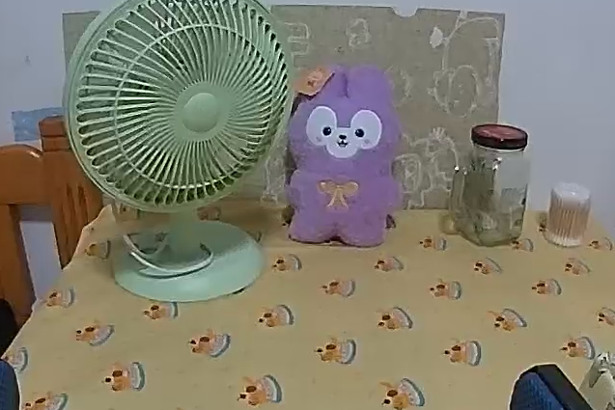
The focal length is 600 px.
Input: To set a cup down right next to the green fan, which side of the image should it go on, left or right?
Output: left
Input: Suppose a camera move to centre the green fan is too large. Which side of centre will the green fan end up on, left or right?
Output: right
